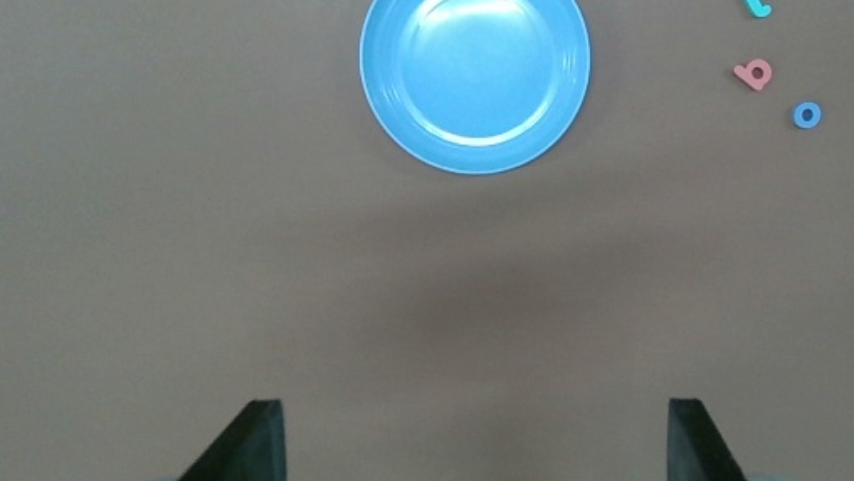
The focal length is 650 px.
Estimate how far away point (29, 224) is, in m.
0.59
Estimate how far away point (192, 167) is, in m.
0.59
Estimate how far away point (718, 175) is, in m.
0.61
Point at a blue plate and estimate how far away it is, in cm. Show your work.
Position in the image: (474, 37)
Edges: (360, 58), (589, 58)
Size in the image = 589 - 360 = 229 px
Physical size ≈ 19.7 cm
Distance from the camera = focal length * physical size / size in the image = 650 * 19.7 / 229 = 55.9 cm
